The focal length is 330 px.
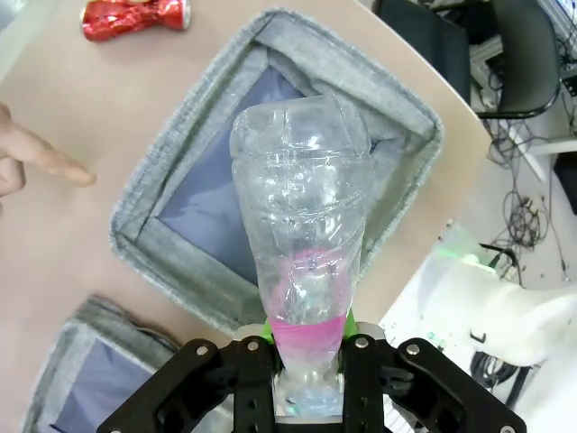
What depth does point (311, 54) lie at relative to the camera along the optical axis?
0.29 meters

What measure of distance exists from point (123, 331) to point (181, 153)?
190 millimetres

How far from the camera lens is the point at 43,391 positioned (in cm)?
28.1

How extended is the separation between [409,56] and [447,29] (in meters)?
0.81

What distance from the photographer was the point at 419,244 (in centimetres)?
39.5

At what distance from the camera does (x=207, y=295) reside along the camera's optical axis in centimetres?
33.0

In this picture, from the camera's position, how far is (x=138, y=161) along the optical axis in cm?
32.7

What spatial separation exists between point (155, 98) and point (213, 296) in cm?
22.7

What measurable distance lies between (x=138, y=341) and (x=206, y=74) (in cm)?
26.9

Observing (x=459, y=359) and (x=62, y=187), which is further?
(x=459, y=359)

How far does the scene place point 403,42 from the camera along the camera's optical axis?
0.38 metres

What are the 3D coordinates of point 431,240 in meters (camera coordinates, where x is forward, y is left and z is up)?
(0.398, -0.181, -0.025)

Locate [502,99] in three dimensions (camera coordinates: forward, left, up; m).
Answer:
(0.751, -0.599, 0.345)

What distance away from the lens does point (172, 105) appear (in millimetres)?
330

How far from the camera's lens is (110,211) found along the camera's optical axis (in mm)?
324

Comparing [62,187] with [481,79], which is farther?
[481,79]

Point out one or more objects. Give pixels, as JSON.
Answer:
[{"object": "clear bottle", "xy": [307, 234]}]

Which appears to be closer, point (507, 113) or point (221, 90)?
point (221, 90)
